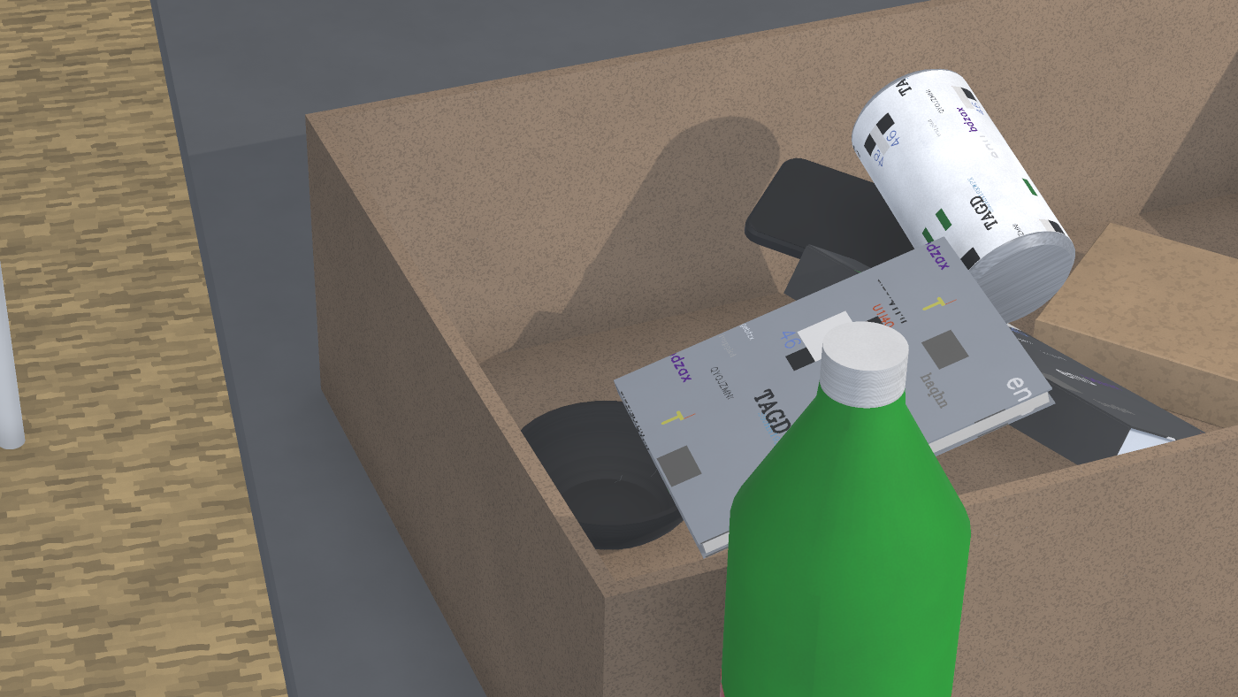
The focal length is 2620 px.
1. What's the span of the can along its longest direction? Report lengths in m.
approx. 0.13 m
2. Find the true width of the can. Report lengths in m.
approx. 0.06 m
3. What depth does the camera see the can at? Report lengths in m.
approx. 1.27 m
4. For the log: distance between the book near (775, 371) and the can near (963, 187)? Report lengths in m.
approx. 0.14 m
